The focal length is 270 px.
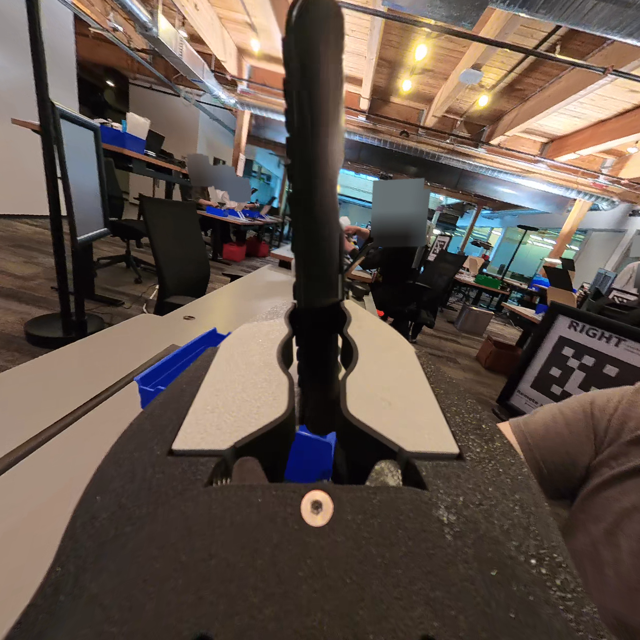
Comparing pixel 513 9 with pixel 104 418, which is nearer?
pixel 104 418

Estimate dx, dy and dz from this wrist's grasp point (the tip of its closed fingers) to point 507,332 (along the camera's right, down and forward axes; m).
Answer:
(3.323, 0.223, 4.614)

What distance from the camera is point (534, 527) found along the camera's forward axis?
5.1 cm

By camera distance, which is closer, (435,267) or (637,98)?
(435,267)

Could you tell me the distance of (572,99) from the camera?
126.28 inches

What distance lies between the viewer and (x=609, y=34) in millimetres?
1745

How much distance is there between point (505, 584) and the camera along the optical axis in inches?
1.62

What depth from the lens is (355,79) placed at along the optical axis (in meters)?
4.76

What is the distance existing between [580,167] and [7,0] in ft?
28.19

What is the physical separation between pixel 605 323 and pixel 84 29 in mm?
7751

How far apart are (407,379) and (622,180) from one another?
745.5cm

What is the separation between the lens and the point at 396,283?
2165 mm

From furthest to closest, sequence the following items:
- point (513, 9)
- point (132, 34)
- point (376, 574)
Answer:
1. point (132, 34)
2. point (513, 9)
3. point (376, 574)

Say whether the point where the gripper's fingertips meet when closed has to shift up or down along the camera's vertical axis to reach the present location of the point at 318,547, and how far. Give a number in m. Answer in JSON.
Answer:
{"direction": "down", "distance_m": 0.046}

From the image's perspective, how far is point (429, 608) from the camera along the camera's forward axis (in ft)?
0.13

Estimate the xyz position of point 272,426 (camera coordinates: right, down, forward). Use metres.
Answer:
(-0.012, 0.027, 0.068)

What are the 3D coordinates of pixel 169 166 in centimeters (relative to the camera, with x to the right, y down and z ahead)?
(-122.6, -125.0, 219.2)

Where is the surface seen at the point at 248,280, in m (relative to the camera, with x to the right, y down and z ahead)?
(-0.381, -0.212, 1.426)

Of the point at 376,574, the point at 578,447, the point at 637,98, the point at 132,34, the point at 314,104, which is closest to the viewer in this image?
the point at 376,574

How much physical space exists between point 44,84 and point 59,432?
1.76 metres

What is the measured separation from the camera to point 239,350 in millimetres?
93

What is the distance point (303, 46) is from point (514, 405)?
0.88 m

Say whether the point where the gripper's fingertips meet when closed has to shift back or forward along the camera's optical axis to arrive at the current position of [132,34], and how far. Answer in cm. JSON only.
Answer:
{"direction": "forward", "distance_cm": 399.9}

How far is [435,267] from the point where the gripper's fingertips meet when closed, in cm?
259.2

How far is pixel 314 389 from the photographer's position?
12.8cm

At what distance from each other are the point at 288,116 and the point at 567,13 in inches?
113.78
